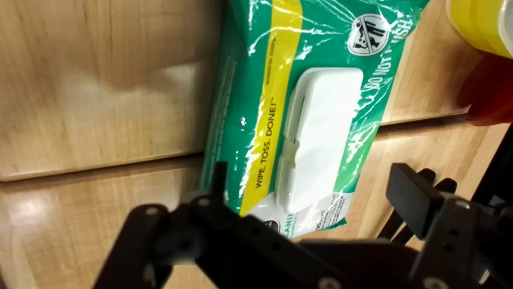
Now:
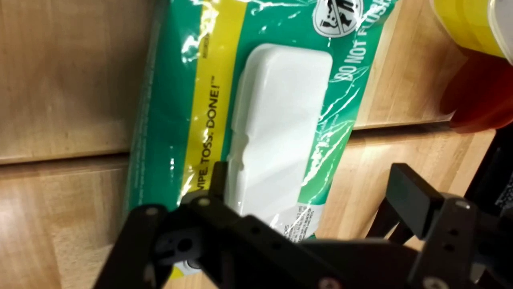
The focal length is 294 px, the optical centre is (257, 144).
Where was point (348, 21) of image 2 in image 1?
[377, 43]
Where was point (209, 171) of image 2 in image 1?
[266, 169]
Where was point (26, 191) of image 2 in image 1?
[121, 187]
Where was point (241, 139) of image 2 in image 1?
[293, 143]
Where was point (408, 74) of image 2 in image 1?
[427, 74]
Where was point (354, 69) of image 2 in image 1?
[381, 79]
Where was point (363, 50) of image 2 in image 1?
[388, 64]
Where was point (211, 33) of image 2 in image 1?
[272, 64]
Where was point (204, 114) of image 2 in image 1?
[265, 126]
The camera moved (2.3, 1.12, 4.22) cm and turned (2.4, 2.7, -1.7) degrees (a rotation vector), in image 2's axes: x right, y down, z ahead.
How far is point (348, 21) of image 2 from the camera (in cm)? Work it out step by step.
Match in image 1: (377, 43)
Lens distortion: small
With the camera's turn undone = (377, 43) rotated by (-2.4, -2.7, 1.7) degrees = (362, 62)
Shift in y = 62 - 21 = 41 px
Pixels from centre = 62 - 144 = -82 px
Depth = (focal length * move down - pixels from centre * move ahead) / shift = (294 * 1.12 - (-82) * 4.22) / 41 = (329.28 - (-346.04)) / 41 = 675.32 / 41 = 16.5 cm
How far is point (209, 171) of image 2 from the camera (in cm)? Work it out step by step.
Match in image 1: (266, 169)
Lens distortion: small
With the camera's turn undone = (266, 169) rotated by (-2.4, -2.7, 1.7) degrees = (251, 181)
Shift in x = 251 - 209 = 42 px
Pixels from centre = 251 - 257 = -6 px
Depth = (focal length * move right - pixels from centre * move ahead) / shift = (294 * 2.3 - (-6) * 4.22) / 42 = (676.2 - (-25.32)) / 42 = 701.52 / 42 = 16.7 cm
